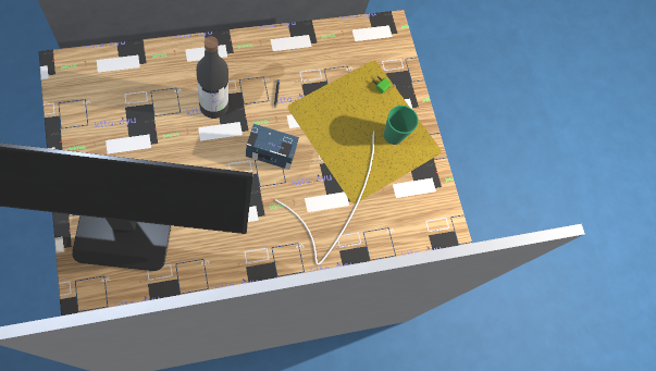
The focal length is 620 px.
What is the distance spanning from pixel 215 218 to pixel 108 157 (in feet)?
1.05

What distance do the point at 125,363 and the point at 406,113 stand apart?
40.27 inches

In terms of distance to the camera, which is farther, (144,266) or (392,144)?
(392,144)

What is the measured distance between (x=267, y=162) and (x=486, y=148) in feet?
4.14

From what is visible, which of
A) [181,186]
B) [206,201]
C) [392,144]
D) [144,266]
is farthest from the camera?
[392,144]

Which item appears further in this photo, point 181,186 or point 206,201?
point 206,201

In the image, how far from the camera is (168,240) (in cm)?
148.6

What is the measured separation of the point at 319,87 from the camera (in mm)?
1703

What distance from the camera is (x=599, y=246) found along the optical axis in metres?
2.50

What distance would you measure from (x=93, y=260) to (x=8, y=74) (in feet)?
4.28

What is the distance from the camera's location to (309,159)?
1.63m

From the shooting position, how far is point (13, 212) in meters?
2.19

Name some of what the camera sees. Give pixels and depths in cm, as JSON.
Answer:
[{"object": "monitor", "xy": [95, 194], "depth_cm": 120.2}, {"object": "bottle", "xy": [212, 81], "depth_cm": 144.6}, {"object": "box", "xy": [271, 146], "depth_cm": 153.8}]

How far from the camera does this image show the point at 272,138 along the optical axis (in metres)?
1.54

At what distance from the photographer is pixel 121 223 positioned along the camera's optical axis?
4.673ft

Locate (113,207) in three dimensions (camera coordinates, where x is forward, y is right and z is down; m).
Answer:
(1.275, -0.448, 0.046)

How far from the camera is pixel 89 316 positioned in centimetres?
98.3

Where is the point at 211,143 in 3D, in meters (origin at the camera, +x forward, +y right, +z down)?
(1.599, -0.303, -0.110)
